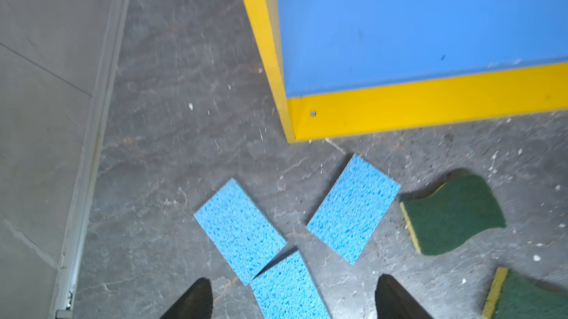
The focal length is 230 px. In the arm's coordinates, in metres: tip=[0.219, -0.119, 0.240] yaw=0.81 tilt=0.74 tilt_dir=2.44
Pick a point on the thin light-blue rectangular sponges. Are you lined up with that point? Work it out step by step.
Thin light-blue rectangular sponges: at (295, 314)
Where the gripper would land if it went straight down: (303, 250)
Offset right in the picture ≈ -0.011 m
Offset up in the picture ≈ -0.071 m
Picture right, in the arm's axes = (cos(yaw), sin(yaw)) = (cos(0.81), sin(0.81)) = (0.689, 0.724)
Picture up, in the arm's axes = (-sin(yaw), cos(yaw)) = (-0.724, 0.689)
Move = offset right × picture right + offset up × picture up = -0.011 × (0.689, 0.724) + (-0.071) × (-0.724, 0.689) = (0.044, -0.057) m
Goal = tip + move = (0.219, -0.119) + (0.044, -0.057) = (0.263, -0.176) m
Length of the move = √(0.044² + (-0.057)²) = 0.072 m
Lined up (within 0.02 m)? 0.072 ≥ 0.02, so no
